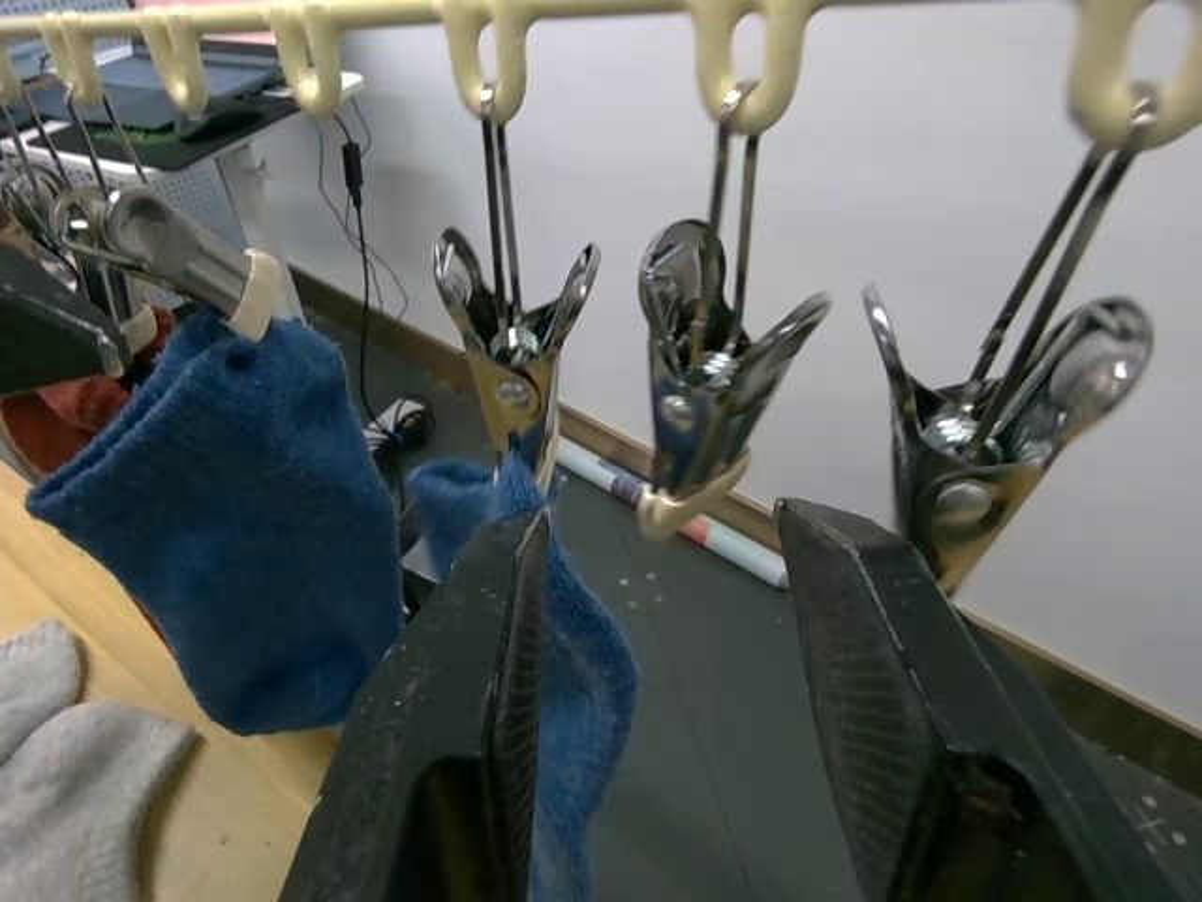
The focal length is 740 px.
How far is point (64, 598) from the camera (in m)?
0.350
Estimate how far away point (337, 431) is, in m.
0.226
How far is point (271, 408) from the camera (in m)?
0.200
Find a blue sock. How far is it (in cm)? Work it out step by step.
Location: (231, 497)
Opposite edges: (155, 616), (361, 435)
Apparent size = sqrt((361 - 155)**2 + (616 - 435)**2) = 274 px
Physical size ~ 8.2 cm
Depth = focal length * physical size / apparent size = 740 * 8.2 / 274 = 22.1 cm
